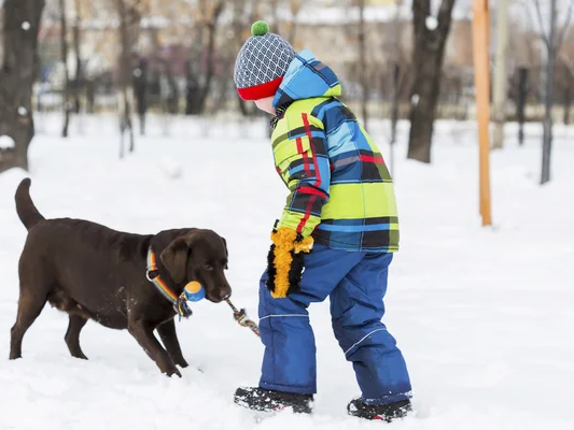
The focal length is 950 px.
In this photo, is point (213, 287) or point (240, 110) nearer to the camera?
point (213, 287)

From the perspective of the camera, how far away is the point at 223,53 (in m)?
37.0

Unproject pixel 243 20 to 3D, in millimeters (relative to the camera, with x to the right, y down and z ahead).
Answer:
(-1551, -7001, 34148)

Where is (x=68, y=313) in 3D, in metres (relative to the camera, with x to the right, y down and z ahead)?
(-1.15, 0.52, 4.99)

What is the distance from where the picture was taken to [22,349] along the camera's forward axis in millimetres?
5129

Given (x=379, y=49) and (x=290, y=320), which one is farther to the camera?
(x=379, y=49)

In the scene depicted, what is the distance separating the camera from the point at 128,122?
57.4ft

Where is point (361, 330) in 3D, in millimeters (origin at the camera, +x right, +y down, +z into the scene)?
(299, 466, 3811)

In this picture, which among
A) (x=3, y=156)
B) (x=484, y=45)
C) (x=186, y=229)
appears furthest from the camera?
(x=3, y=156)

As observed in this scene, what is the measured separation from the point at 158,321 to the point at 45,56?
38872 millimetres

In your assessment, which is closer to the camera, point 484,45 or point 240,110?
point 484,45

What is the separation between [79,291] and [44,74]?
36.2m

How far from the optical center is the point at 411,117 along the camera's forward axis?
51.6ft

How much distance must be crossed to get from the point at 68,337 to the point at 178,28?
114 ft

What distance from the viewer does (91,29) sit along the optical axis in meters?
40.8

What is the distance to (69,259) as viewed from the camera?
480cm

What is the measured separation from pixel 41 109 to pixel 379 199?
2461cm

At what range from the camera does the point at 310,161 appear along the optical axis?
359cm

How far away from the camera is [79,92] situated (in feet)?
91.7

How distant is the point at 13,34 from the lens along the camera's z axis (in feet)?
43.4

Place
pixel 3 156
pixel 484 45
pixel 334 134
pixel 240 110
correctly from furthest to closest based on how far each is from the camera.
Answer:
pixel 240 110, pixel 3 156, pixel 484 45, pixel 334 134

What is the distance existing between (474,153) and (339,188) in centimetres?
1671

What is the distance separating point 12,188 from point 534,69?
53.2 ft
